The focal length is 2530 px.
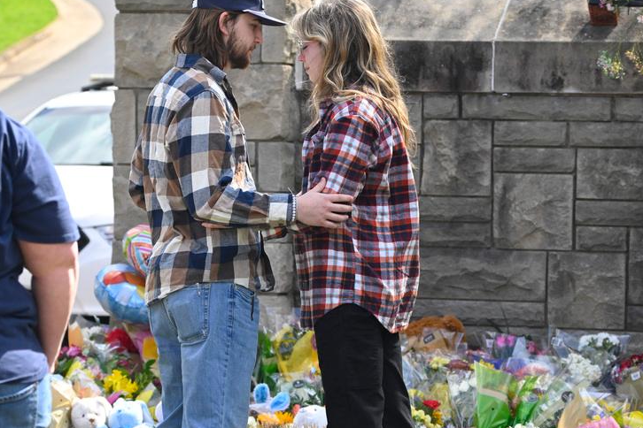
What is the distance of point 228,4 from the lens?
692 cm

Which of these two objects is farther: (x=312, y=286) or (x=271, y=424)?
(x=271, y=424)

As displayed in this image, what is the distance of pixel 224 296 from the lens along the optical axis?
6.69 m

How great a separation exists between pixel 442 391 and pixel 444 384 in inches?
5.9

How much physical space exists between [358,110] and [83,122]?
10.8 metres

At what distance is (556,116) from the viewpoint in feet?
39.0

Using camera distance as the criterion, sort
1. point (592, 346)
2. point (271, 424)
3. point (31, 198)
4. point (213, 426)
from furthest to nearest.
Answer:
point (592, 346)
point (271, 424)
point (213, 426)
point (31, 198)

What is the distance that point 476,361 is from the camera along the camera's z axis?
11123 mm

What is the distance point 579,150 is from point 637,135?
0.29m

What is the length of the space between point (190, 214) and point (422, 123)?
213 inches

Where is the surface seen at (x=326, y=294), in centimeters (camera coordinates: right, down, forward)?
(1, 22, 686)

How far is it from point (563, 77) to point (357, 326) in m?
5.14

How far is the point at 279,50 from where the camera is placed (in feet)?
38.6

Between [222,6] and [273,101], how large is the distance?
4.85 meters

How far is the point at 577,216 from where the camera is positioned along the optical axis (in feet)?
39.2

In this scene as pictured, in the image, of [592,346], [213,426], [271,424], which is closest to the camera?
[213,426]

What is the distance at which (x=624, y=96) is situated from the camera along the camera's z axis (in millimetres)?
11760

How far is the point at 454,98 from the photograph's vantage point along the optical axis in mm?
12082

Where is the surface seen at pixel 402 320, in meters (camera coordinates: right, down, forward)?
(0.23, 0.30, 7.04)

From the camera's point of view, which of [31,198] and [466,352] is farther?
[466,352]

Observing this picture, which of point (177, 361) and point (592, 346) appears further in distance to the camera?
point (592, 346)

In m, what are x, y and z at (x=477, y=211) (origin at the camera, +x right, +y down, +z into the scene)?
(0.75, -0.01, 12.09)

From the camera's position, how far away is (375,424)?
22.6 feet
